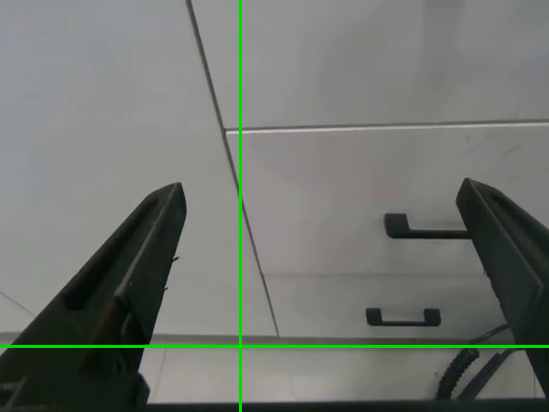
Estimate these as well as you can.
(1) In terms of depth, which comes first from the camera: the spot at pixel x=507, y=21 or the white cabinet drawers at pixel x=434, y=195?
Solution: The spot at pixel x=507, y=21
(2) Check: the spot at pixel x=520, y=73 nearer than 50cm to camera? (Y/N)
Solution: Y
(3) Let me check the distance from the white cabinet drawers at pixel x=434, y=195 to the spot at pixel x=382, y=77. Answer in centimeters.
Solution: Around 12.2cm
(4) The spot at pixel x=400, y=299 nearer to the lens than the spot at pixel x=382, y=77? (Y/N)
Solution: N
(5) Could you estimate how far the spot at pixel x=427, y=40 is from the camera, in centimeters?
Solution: Around 22.5cm
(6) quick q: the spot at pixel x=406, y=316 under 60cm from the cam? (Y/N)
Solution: Y
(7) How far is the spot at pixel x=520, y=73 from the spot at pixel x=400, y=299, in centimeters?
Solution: Around 29.3cm
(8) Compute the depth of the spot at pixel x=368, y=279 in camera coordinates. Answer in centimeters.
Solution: Around 42.3cm
